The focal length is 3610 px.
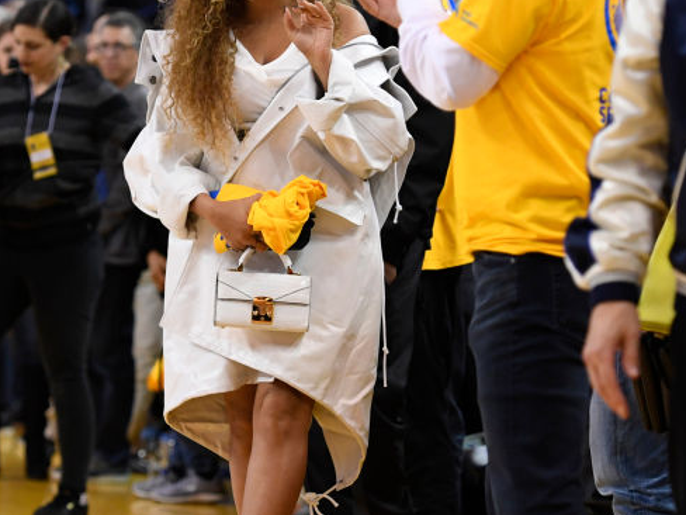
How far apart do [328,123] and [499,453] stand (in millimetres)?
2113

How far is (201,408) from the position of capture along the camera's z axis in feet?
29.9

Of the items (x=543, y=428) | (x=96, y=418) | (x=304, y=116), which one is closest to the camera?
(x=543, y=428)

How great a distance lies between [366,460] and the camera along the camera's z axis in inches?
388

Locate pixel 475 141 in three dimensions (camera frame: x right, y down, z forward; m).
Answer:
(0.25, -0.22, 6.93)

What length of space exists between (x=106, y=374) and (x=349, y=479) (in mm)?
7515

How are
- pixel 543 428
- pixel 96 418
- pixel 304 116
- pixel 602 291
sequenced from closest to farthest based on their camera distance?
pixel 602 291 < pixel 543 428 < pixel 304 116 < pixel 96 418

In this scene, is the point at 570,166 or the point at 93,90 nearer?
the point at 570,166

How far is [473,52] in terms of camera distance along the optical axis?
655cm

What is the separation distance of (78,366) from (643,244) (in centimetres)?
820

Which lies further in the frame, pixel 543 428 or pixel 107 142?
pixel 107 142

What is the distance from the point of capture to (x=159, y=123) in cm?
912

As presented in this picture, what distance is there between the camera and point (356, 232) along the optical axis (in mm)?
8861

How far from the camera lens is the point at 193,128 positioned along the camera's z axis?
8953 millimetres

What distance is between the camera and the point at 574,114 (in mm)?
6718

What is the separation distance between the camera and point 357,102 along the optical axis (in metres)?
8.72

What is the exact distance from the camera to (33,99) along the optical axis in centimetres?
1404

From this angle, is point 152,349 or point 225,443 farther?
point 152,349

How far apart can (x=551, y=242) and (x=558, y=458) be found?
1.30 feet

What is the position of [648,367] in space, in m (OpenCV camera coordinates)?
(0.53, 0.19, 6.30)

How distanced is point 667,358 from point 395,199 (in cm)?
280

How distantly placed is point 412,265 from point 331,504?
2.47 ft

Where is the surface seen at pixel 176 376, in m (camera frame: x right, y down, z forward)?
(-0.41, 0.29, 8.96)
